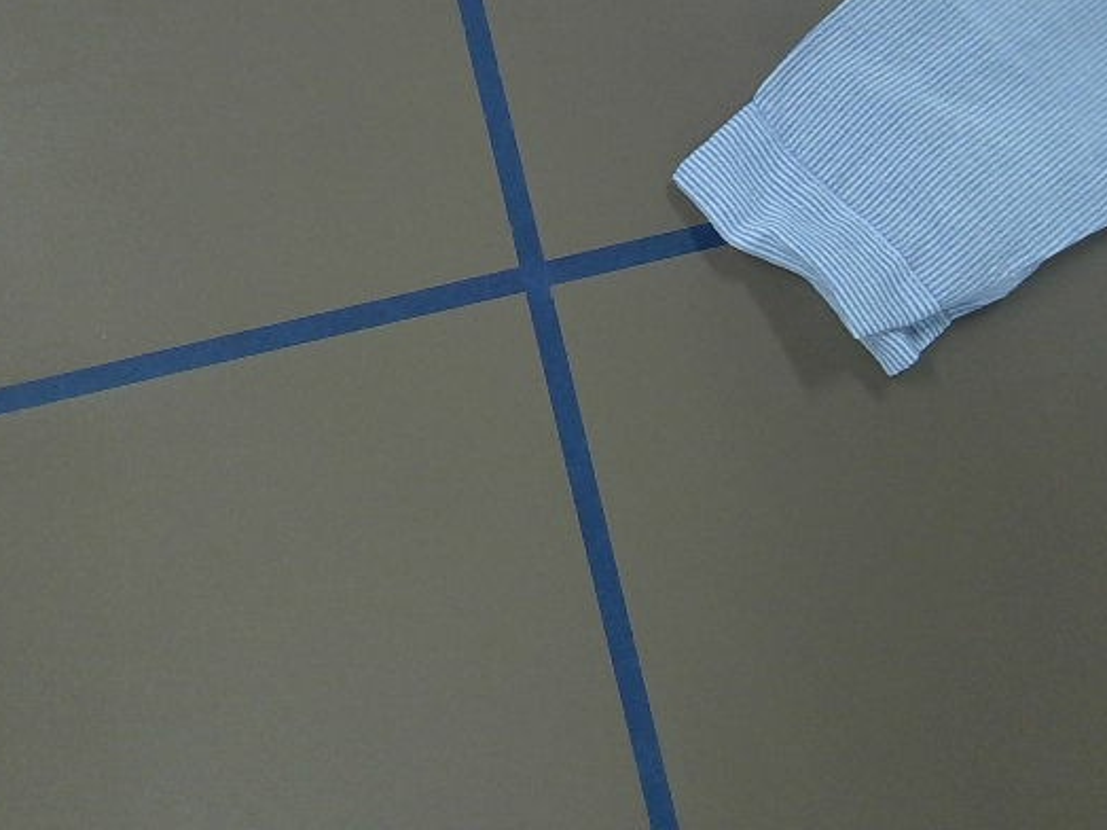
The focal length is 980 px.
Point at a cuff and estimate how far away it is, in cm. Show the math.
Position in the image: (824, 240)
Opposite edges: (709, 140), (920, 354)
Size in pixels = √((920 - 709)² + (354 - 140)²) = 301 px
Actual size ≈ 11.4 cm
Distance = focal length · actual size / size in pixels = 980 · 11.4 / 301 = 37.1 cm
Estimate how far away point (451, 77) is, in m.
0.390
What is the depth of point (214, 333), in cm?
38.3
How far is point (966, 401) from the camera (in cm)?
37.7
